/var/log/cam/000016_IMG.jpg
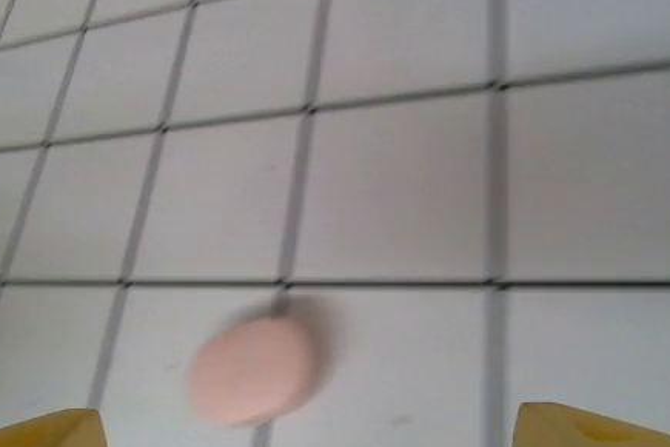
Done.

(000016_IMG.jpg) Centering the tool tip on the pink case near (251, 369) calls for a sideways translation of 0.021 m left.
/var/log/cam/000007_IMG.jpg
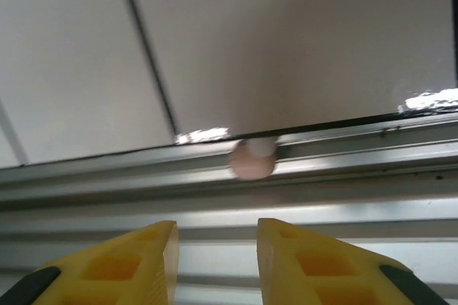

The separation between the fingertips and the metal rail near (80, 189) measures 0.121 m.
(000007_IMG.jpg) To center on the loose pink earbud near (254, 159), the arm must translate right.
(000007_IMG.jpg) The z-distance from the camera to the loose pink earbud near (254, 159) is 0.127 m.
